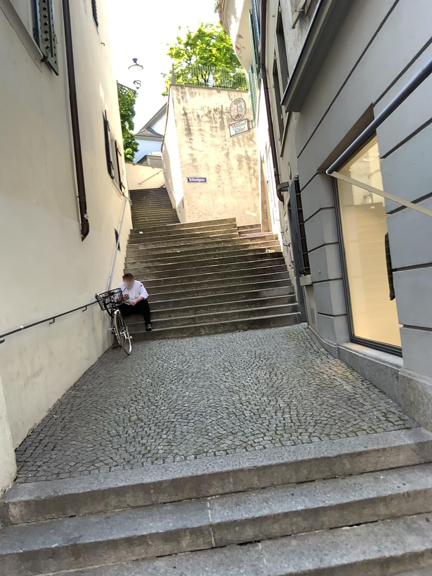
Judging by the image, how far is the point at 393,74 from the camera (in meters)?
2.99

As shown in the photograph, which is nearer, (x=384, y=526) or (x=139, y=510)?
(x=384, y=526)

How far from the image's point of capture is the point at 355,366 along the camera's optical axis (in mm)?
4637

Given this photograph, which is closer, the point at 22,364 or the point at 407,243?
the point at 407,243

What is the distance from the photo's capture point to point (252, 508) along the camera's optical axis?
2.65 m

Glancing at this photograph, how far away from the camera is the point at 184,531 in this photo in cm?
256

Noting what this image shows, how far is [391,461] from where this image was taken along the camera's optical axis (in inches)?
116

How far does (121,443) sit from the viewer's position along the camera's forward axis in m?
3.49

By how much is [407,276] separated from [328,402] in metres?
1.26

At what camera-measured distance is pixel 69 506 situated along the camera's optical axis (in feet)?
9.27

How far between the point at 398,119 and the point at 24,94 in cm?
344

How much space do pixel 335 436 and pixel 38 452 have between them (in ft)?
6.92

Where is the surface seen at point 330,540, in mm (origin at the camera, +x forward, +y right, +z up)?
(2504, 594, -1323)

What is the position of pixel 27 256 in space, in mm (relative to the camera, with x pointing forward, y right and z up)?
(4359, -1724, 271)

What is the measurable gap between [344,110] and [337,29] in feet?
2.23

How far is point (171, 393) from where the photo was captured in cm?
466

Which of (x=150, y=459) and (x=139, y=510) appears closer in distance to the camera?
(x=139, y=510)

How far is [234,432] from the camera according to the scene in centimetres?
347

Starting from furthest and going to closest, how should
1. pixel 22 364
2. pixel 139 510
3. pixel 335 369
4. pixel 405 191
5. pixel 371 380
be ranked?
pixel 335 369 > pixel 371 380 > pixel 22 364 > pixel 405 191 > pixel 139 510

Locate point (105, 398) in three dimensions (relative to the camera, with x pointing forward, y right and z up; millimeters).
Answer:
(4723, -1093, -1101)

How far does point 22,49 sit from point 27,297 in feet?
7.82

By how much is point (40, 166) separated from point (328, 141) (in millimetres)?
2921

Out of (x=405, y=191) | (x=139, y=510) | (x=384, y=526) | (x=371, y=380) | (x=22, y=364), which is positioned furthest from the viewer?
(x=371, y=380)
